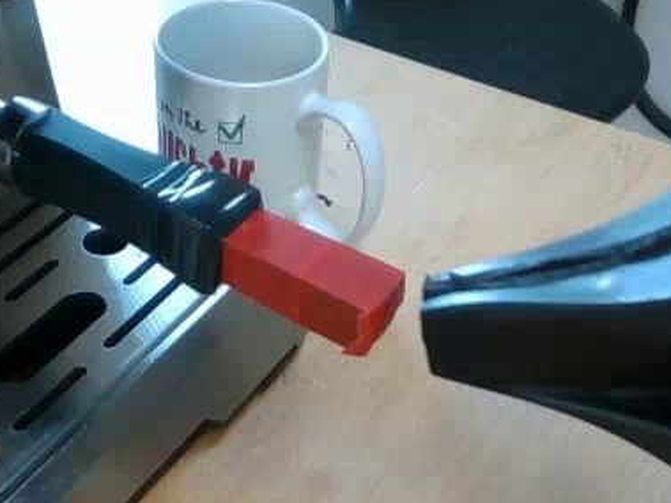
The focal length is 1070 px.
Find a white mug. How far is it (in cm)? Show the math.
Pixel: (245, 103)
Edges: (154, 45), (383, 160)
Apparent span = √((383 − 154)² + (160 − 45)²) = 256 px
Actual span ≈ 11.5 cm
Depth = focal length × actual span / apparent span = 1070 × 11.5 / 256 = 48.1 cm
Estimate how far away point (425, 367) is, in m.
0.479
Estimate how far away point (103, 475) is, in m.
0.369
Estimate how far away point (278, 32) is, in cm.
52.0
